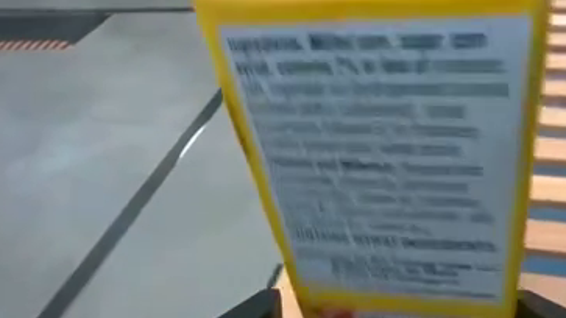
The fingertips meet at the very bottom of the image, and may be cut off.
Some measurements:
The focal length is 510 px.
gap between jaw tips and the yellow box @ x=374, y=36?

6.4cm

